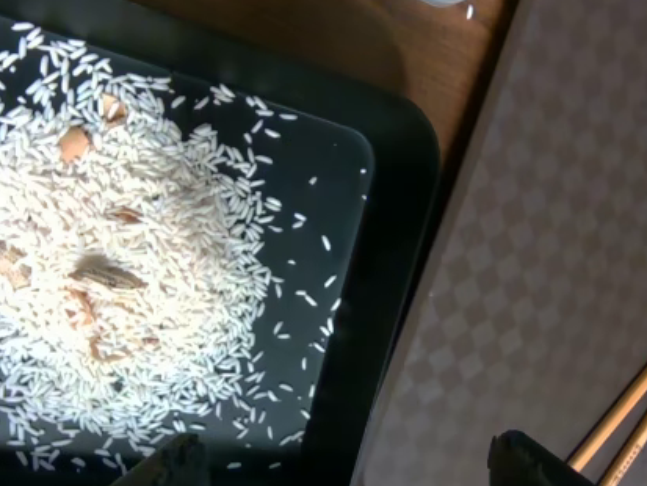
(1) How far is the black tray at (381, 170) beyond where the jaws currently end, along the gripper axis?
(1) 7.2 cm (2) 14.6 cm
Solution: (2) 14.6 cm
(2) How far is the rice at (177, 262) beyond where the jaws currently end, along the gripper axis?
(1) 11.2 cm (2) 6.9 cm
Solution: (1) 11.2 cm
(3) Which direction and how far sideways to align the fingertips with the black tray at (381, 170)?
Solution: right by 1.6 cm
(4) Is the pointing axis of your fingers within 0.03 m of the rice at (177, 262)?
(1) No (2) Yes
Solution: (1) No
